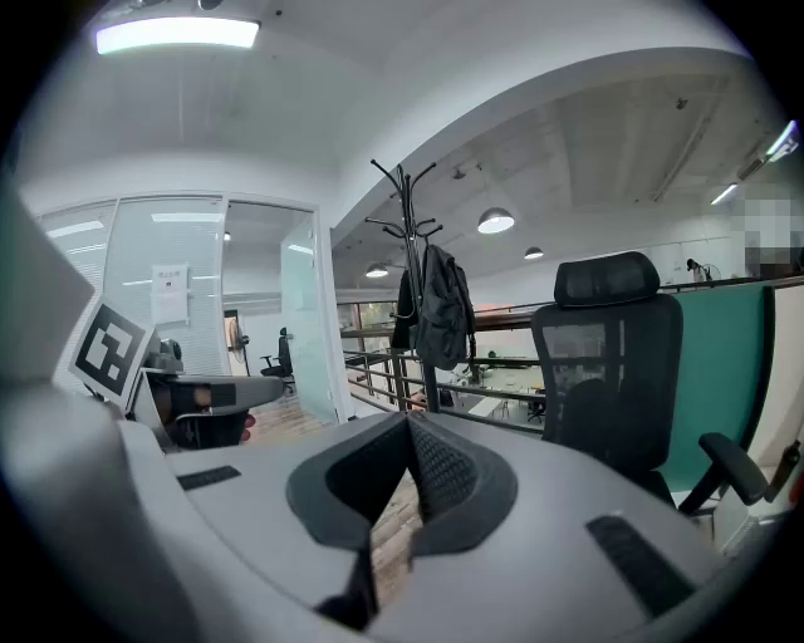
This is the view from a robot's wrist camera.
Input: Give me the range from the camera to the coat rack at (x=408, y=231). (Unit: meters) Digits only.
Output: 0.731
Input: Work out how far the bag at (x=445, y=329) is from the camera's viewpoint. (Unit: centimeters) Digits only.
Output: 55.2
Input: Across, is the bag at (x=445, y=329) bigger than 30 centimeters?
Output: No
